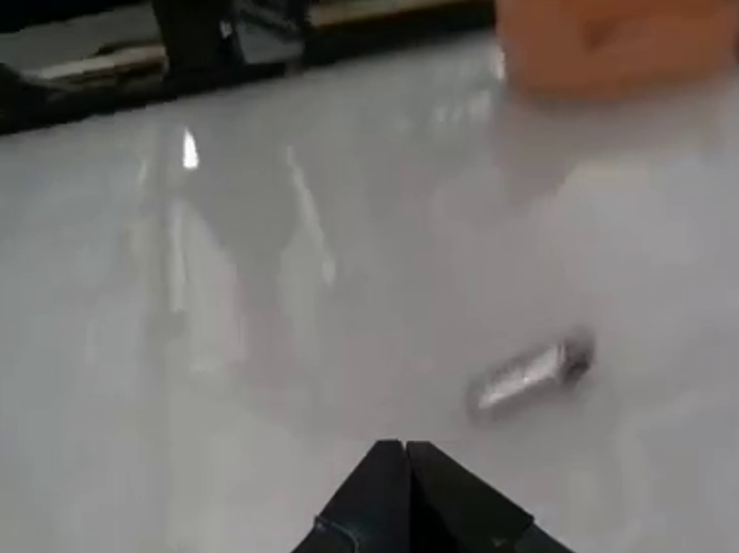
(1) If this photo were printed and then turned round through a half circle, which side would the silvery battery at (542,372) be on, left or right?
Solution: left
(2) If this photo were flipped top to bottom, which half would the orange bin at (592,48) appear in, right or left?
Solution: right
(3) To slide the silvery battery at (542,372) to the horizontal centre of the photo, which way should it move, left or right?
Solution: left
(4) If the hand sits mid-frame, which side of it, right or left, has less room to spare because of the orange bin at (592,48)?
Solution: right
